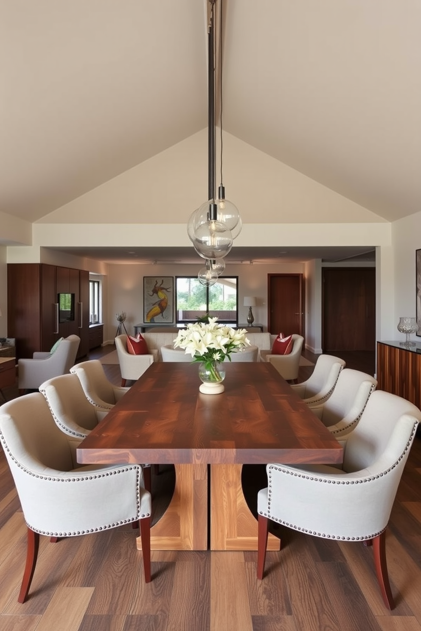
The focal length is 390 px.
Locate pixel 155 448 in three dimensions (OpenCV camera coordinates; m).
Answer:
(-0.22, 0.53, 1.57)

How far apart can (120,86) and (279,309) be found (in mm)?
7662

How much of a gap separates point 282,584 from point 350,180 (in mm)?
4821

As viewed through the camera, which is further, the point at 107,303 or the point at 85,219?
the point at 107,303

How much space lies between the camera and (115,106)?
416cm

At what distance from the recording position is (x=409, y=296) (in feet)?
17.2

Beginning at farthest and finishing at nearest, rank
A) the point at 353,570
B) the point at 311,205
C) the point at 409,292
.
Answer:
the point at 311,205
the point at 409,292
the point at 353,570

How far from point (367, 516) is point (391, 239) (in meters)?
5.29

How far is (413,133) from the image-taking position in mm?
3432

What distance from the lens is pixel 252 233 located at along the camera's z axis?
6.30 meters

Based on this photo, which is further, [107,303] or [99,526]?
[107,303]

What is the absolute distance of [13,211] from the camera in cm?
561

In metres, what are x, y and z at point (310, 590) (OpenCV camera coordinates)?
(0.46, 1.25, 1.79)

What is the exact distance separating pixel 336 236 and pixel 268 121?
7.43ft

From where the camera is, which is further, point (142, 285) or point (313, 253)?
point (142, 285)

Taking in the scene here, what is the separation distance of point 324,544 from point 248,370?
1421 millimetres

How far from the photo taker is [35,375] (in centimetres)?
503

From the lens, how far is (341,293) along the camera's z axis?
966 cm

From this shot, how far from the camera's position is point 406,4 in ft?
7.66

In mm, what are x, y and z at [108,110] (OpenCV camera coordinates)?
(-1089, -2193, 4180)

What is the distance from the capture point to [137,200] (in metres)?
6.27

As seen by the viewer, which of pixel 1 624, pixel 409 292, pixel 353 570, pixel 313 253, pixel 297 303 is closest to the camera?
pixel 1 624

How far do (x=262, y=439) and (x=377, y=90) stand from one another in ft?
9.75
